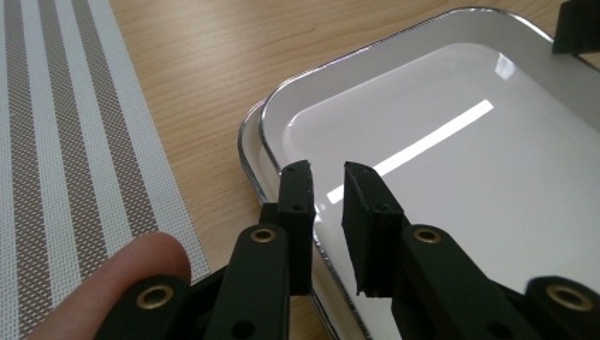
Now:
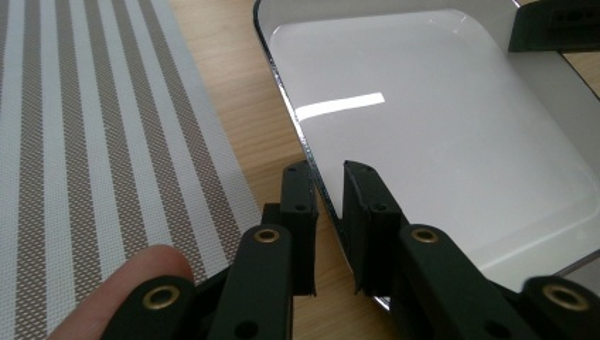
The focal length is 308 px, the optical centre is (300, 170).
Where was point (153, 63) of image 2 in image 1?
[75, 40]
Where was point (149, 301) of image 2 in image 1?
on the gripper
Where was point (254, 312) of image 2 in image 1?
on the gripper
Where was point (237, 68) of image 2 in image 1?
[170, 38]
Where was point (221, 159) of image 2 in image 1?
[142, 139]
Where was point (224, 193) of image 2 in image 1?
[141, 176]
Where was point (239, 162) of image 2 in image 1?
[163, 140]
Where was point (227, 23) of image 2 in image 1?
out of view
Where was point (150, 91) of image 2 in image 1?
[68, 70]
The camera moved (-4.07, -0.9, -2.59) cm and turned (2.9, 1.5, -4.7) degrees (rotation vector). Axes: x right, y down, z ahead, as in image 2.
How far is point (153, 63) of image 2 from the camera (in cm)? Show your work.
Match in image 1: (75, 40)
Lens distortion: small
Corrected for the turn = (75, 40) rotated by (-2.9, -1.5, 4.7) degrees = (78, 38)
Disparity in x = 78 - 153 = -75 px
Pixels from centre = 78 - 300 = -222 px
Depth = (focal length * move right - pixels from centre * move ahead) / disparity = (308 * (-4.07) - (-222) * (-2.59)) / (-75) = (-1253.56 - 574.98) / (-75) = -1828.54 / (-75) = 24.4 cm
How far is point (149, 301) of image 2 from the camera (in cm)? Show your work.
Match in image 1: it moves with the camera, so can't triangulate
Depth ~ 5.5 cm
